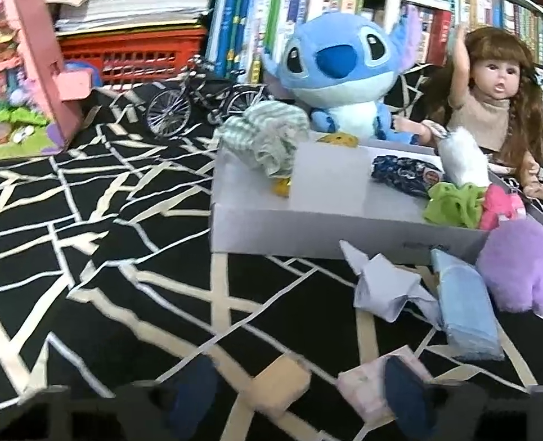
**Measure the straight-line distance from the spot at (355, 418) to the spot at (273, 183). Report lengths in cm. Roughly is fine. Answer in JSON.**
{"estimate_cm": 27}

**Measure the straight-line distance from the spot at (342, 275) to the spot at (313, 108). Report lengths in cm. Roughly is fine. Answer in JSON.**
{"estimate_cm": 32}

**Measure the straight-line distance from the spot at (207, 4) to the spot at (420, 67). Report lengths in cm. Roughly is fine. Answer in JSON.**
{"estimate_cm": 33}

